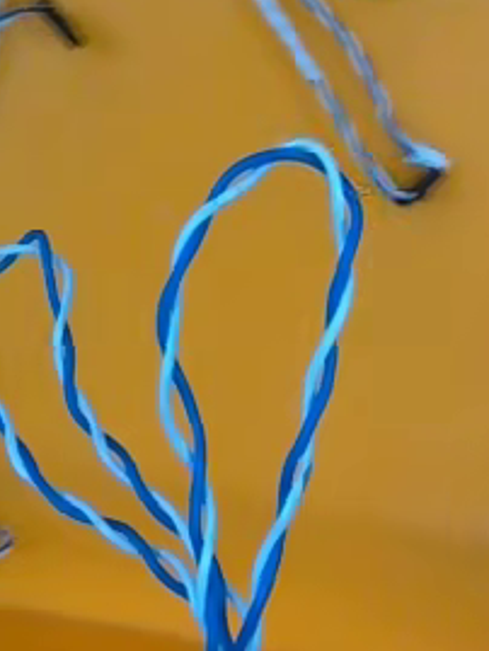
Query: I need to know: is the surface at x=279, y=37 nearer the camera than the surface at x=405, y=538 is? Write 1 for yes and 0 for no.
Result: 1
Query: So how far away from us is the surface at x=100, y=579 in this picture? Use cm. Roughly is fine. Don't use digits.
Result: Twenty-seven centimetres.
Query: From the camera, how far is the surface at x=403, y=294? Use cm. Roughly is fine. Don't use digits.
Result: Twenty-four centimetres.
